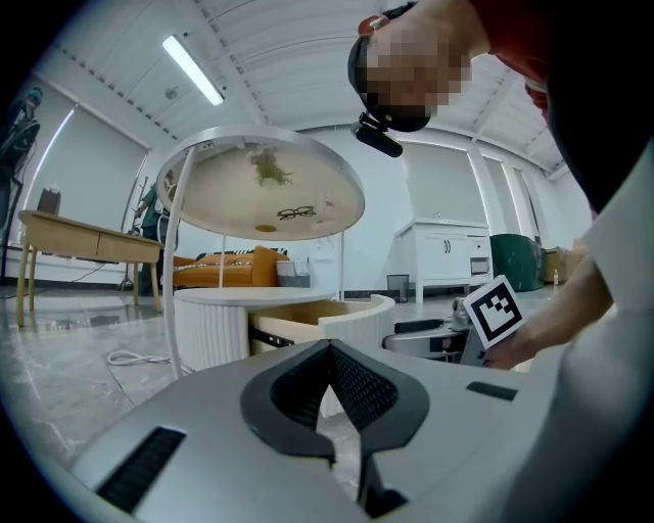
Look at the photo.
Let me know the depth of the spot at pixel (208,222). ~46.8 cm
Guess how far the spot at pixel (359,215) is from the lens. ~44.4 cm
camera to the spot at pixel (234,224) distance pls ~52.4 cm
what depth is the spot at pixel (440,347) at ~15.2 cm
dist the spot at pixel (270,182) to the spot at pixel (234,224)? ~31.4 cm
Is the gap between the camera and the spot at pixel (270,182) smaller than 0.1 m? no
